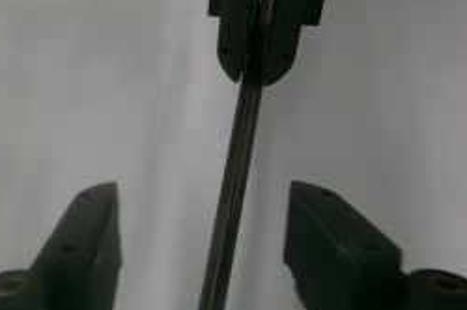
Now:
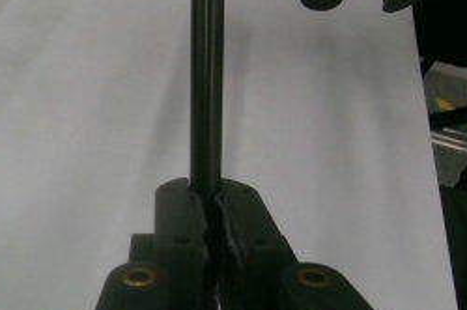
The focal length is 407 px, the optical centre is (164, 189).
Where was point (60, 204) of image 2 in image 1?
[78, 149]
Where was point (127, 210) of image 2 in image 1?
[144, 140]
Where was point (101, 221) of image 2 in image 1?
[121, 158]
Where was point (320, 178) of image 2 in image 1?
[341, 57]
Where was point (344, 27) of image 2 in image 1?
out of view
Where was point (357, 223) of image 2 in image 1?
[385, 101]
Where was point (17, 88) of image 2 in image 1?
[5, 33]
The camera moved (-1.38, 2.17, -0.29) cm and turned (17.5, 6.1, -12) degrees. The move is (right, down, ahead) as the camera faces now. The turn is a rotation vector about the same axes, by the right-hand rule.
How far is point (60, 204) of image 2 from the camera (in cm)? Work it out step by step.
In image 1: (78, 149)
Lens distortion: small
Corrected for the turn = (78, 149) rotated by (-17.5, -6.1, 12) degrees = (28, 252)
Disparity in y = 252 − 204 = 48 px
Pixels from centre = 252 − 189 = 63 px
Depth = (focal length × move down − pixels from centre × move ahead) / disparity = (407 × 2.17 − 63 × (-0.29)) / 48 = (883.19 − (-18.27)) / 48 = 901.46 / 48 = 18.8 cm
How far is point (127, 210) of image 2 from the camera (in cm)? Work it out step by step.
In image 1: (144, 140)
Lens distortion: small
Corrected for the turn = (144, 140) rotated by (-17.5, -6.1, 12) degrees = (97, 257)
Disparity in y = 257 − 210 = 47 px
Pixels from centre = 257 − 189 = 68 px
Depth = (focal length × move down − pixels from centre × move ahead) / disparity = (407 × 2.17 − 68 × (-0.29)) / 47 = (883.19 − (-19.72)) / 47 = 902.91 / 47 = 19.2 cm
